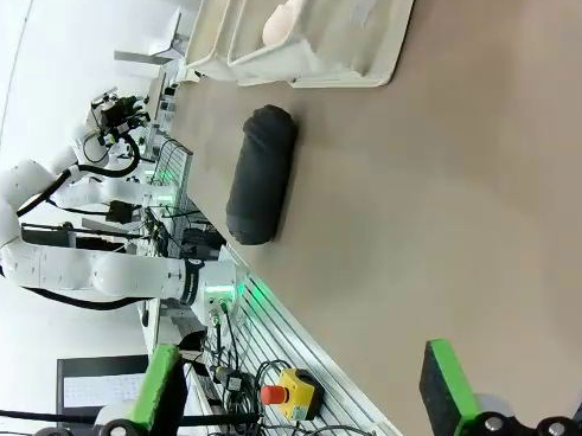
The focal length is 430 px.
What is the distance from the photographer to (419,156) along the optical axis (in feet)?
1.34

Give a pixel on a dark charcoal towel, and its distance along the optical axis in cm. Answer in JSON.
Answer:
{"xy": [258, 173], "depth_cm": 62.6}

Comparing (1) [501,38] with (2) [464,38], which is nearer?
(1) [501,38]

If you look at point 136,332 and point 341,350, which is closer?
point 341,350

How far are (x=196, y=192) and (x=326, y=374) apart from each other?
640 millimetres

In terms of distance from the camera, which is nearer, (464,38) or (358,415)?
(464,38)

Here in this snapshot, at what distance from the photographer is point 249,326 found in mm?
1066

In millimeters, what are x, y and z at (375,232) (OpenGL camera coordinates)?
(90, -16, -455)

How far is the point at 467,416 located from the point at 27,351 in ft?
13.56

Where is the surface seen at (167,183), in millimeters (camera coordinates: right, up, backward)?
(-766, 221, -2595)

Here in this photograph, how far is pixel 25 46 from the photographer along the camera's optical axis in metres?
3.56

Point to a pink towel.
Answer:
[289,18]

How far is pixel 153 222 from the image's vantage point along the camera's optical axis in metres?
2.46

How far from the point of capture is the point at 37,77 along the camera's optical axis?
3730 millimetres

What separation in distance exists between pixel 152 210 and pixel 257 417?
174.1 centimetres

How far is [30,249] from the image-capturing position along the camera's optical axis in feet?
3.05

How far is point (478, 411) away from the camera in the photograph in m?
0.09

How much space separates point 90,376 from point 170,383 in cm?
143.3

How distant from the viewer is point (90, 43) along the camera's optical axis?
3.94m
